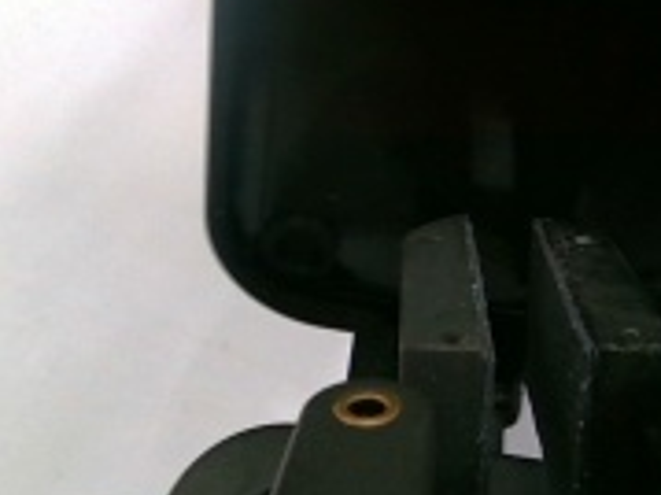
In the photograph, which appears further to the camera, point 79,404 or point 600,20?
point 79,404

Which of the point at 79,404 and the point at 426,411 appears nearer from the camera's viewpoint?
the point at 426,411

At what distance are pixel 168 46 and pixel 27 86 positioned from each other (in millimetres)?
45

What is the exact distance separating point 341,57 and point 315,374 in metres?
0.130

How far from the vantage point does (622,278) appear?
80mm

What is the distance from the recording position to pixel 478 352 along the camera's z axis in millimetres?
73

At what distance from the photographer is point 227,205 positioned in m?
0.101

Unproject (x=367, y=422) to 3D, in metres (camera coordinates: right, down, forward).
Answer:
(0.003, 0.016, 0.071)

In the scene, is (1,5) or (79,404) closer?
(79,404)

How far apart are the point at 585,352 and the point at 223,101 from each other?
4.8 cm

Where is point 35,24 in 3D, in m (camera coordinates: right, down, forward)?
(-0.093, -0.071, 0.269)

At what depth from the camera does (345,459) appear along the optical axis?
6.7 cm

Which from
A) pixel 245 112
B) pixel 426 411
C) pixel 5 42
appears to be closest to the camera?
pixel 426 411

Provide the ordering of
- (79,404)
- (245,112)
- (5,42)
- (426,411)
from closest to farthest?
(426,411) → (245,112) → (79,404) → (5,42)

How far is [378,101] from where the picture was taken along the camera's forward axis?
9.2 cm

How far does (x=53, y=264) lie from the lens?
218mm

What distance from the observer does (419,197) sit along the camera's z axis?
87mm

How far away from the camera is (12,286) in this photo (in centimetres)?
21.4

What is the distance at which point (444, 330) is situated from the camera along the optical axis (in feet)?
0.251

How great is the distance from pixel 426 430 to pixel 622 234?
3.4 centimetres

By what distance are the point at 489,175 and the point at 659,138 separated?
22mm

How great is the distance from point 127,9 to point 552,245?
22.5cm

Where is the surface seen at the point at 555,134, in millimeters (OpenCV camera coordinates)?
(27, -13, 93)
